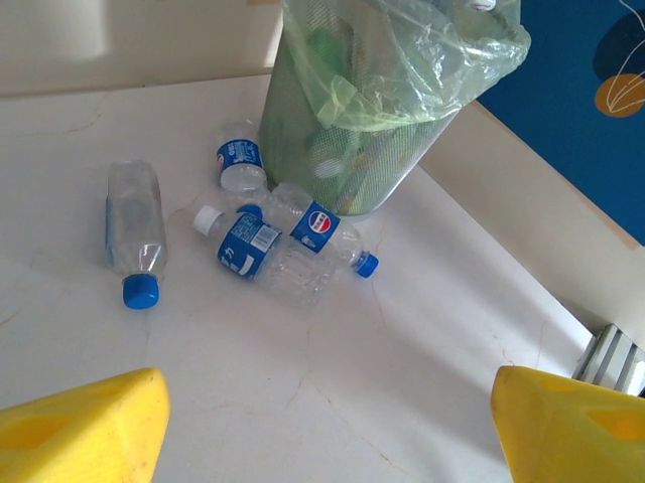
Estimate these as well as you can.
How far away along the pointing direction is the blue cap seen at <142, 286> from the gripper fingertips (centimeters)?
23.4 centimeters from the fingertips.
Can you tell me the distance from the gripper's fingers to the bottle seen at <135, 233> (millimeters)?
342 millimeters, roughly.
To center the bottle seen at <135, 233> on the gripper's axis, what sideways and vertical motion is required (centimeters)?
It's 18.4 centimeters left and 8.7 centimeters down in the gripper's frame.
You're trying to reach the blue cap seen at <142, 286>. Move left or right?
The answer is left.
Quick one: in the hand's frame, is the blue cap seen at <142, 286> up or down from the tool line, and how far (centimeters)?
Shift 12.0 centimeters down.
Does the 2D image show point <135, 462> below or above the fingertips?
In the 2D image, point <135, 462> is below the fingertips.
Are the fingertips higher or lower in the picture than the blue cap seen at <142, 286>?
In the picture, the fingertips appear lower than the blue cap seen at <142, 286>.
